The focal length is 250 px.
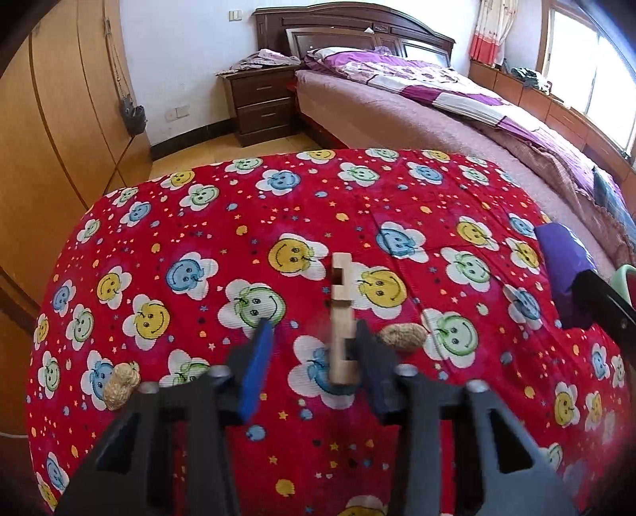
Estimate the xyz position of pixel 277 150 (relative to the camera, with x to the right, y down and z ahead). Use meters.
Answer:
(-0.230, -0.684, 1.373)

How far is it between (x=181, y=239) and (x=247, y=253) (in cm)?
6.0

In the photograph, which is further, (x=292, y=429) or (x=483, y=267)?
(x=483, y=267)

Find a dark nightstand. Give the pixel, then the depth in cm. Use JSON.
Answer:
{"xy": [262, 103], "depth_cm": 126.4}

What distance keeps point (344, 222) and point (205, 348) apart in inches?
4.87

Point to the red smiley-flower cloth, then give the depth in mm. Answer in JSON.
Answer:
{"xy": [191, 246], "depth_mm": 161}

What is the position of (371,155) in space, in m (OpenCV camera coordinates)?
(0.059, -0.113, 0.235)

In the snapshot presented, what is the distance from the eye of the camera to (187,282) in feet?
0.467

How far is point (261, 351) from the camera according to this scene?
0.093 m

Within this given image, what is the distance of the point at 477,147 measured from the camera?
54.7cm

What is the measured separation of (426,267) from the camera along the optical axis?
5.85 inches

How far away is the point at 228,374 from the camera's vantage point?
0.074 m

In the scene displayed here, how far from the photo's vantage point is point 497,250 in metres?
0.157

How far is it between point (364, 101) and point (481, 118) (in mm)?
473

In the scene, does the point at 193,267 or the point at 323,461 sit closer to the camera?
the point at 323,461

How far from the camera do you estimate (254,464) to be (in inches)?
3.17

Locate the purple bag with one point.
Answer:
(565, 270)

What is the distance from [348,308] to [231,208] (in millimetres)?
123

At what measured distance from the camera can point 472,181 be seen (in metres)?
0.216

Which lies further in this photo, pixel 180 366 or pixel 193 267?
pixel 193 267
